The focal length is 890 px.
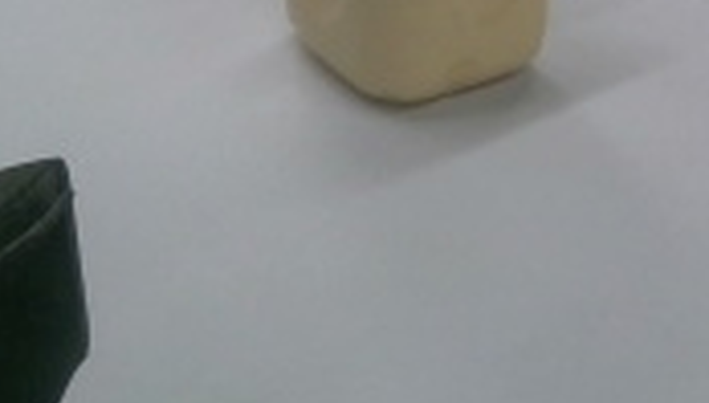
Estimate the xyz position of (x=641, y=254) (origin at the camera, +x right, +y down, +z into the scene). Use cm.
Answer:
(8.5, 1.6, 25.8)

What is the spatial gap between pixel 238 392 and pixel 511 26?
0.17 meters

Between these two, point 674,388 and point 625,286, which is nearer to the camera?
point 674,388

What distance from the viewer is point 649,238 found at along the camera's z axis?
264 millimetres

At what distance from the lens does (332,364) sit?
224 millimetres

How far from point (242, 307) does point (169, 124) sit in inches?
3.59

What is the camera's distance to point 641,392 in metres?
0.22

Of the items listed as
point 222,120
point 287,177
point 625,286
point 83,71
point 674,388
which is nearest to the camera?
point 674,388

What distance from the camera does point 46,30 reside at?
351 millimetres

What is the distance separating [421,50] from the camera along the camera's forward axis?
0.29m

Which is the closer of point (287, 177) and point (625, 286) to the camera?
point (625, 286)

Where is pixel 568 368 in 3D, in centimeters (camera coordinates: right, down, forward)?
(5.4, 4.2, 22.4)

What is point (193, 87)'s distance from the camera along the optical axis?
0.32 metres

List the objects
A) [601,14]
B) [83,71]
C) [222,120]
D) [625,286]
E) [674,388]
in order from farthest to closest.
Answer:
[601,14] → [83,71] → [222,120] → [625,286] → [674,388]

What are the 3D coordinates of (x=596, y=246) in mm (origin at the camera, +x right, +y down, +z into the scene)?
(72, 13, 261)

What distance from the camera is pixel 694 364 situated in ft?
0.74

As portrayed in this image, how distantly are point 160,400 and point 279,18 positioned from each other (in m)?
0.20

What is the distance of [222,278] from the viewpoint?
0.25 metres

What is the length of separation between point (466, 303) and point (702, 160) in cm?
11.2

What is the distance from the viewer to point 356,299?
242mm

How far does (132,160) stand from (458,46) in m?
0.12

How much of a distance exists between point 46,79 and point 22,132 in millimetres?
35

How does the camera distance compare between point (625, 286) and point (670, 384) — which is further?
point (625, 286)
